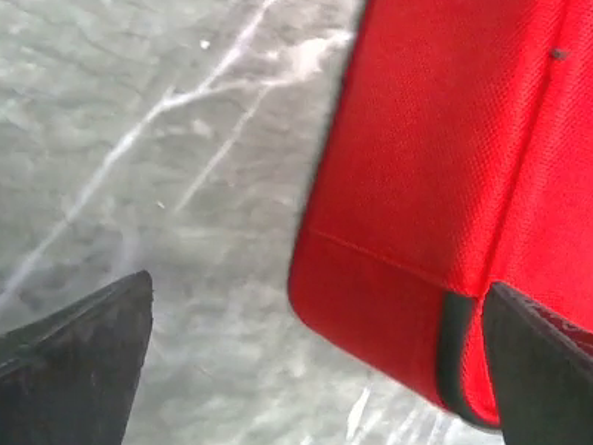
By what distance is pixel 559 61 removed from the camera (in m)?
0.175

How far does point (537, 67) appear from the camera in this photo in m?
0.175

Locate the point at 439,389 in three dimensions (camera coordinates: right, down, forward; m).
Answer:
(0.047, 0.054, 0.185)

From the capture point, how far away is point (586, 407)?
8.3 cm

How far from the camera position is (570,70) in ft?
0.578

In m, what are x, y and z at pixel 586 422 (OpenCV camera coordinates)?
(0.043, 0.030, 0.083)

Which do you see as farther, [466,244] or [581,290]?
[581,290]

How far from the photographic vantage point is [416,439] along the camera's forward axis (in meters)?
0.344

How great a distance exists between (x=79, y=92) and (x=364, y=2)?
125 millimetres

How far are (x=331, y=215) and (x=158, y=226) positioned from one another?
0.066 metres

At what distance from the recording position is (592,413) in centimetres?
8.1

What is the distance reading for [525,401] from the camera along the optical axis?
110 millimetres

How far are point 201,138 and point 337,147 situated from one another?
0.056 m

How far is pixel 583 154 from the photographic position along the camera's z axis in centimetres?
19.2

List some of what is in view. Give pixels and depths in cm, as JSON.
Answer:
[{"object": "kit", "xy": [564, 86], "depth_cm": 17.6}]

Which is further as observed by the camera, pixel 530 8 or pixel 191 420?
pixel 191 420

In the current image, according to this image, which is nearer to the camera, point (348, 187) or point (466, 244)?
point (466, 244)

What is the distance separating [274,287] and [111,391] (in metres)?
0.126
